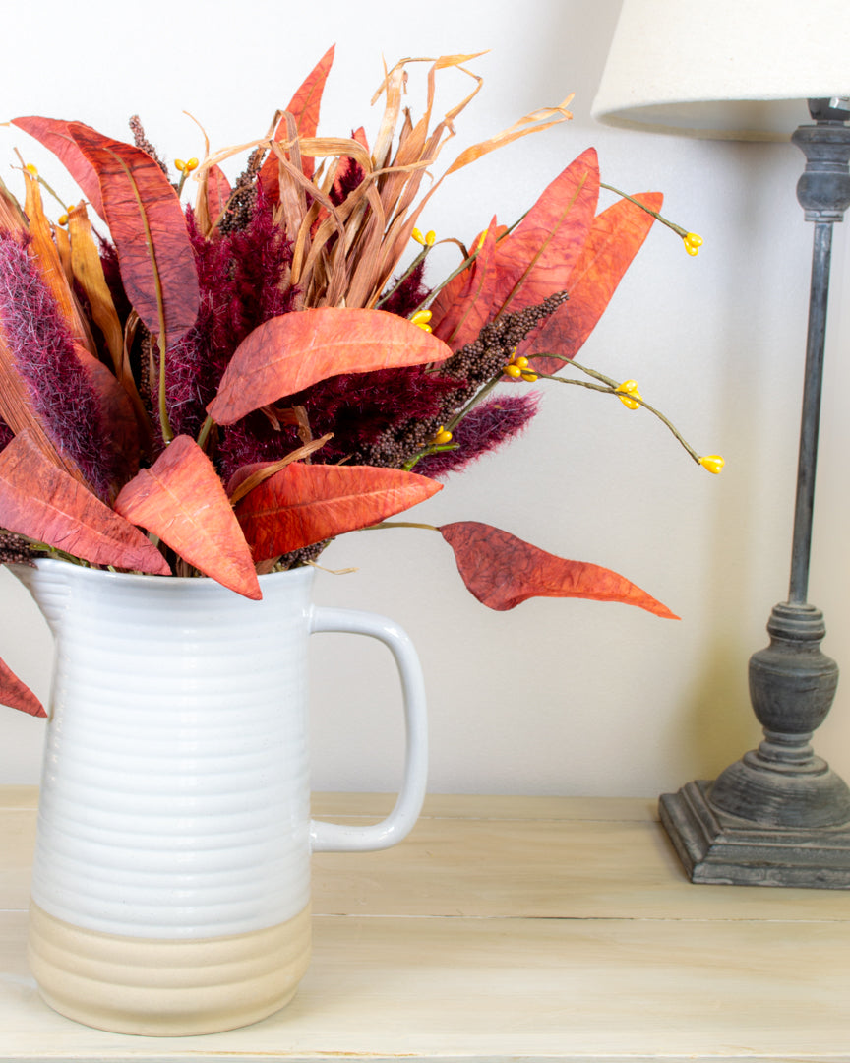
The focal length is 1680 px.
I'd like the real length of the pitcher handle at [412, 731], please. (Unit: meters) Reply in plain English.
About 0.122 metres.
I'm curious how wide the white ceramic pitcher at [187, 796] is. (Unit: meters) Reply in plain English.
Probably around 0.181 metres.
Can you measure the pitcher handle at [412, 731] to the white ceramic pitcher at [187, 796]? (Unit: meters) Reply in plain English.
0.137 metres or so.
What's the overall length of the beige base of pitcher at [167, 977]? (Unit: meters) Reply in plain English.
Roughly 0.131 metres.
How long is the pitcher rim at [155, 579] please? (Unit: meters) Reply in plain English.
Roughly 0.145 metres.
